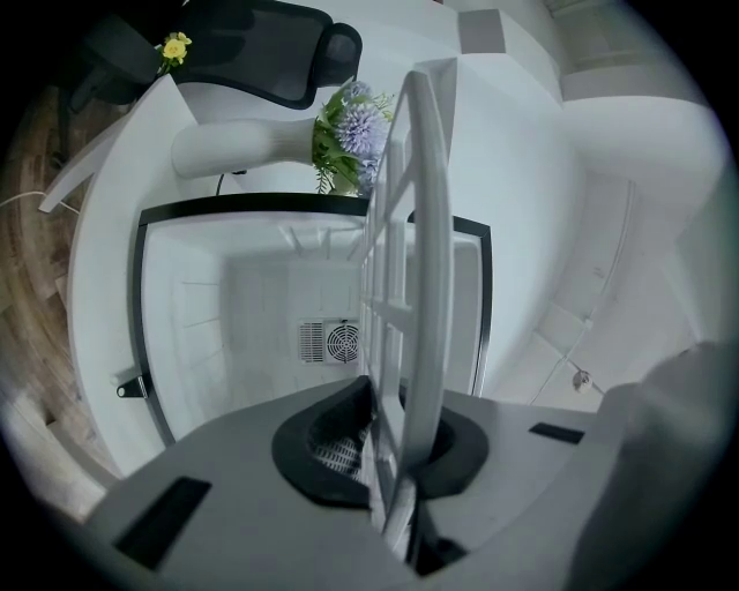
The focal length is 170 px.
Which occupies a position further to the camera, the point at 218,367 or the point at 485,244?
the point at 218,367

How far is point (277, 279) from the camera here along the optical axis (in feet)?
1.064

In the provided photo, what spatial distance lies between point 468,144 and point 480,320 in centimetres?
80.5

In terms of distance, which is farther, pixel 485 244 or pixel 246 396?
pixel 246 396

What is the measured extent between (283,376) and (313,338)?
110mm

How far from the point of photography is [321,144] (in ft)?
0.583

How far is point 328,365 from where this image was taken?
1.163 feet

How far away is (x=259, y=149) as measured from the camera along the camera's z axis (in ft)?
0.589

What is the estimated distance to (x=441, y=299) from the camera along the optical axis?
0.050m

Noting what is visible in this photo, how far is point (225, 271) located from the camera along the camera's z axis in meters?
0.280

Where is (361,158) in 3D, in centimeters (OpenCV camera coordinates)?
(-0.8, -14.4, 16.1)

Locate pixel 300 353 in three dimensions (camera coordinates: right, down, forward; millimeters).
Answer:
(-144, 130, 341)

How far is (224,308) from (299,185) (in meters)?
0.411

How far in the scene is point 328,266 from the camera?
13.74 inches

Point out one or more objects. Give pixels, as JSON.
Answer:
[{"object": "shelf", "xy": [404, 300]}]

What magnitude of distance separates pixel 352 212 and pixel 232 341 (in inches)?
13.71

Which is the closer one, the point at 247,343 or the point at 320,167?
the point at 320,167

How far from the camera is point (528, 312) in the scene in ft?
3.653
